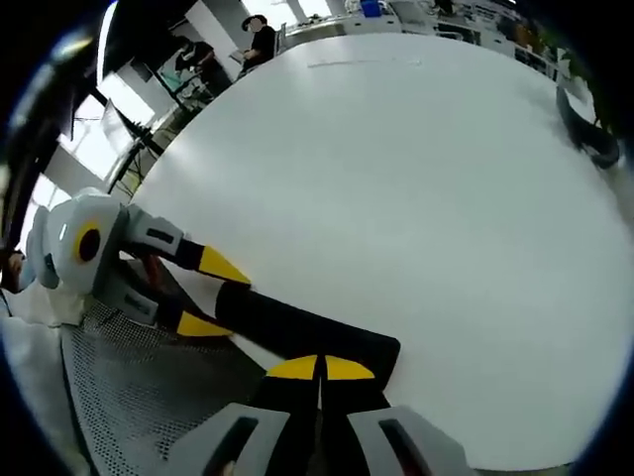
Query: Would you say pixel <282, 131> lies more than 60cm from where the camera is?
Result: no
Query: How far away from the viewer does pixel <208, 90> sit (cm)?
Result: 133.4cm
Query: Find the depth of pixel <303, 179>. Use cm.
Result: 21.1cm
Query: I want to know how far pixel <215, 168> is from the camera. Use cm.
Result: 29.7cm
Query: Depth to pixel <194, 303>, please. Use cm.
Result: 19.8cm
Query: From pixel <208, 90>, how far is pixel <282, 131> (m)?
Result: 2.030m
